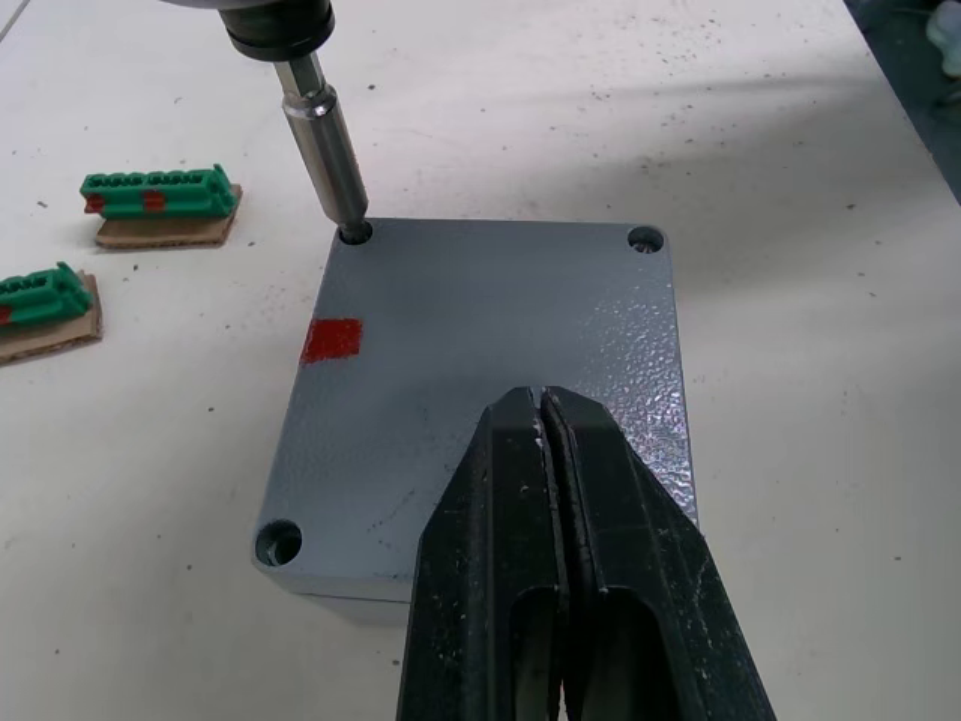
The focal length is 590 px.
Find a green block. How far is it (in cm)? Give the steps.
Location: (177, 194)
Endpoints: (81, 193), (232, 191)
Size in pixels = √((232 - 81)² + (193 - 191)²) = 151 px
Real size ≈ 4.9 cm
Distance = focal length · real size / size in pixels = 590 · 4.9 / 151 = 19.1 cm
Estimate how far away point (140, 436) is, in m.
0.167
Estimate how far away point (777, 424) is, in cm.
16.3
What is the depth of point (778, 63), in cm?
24.7
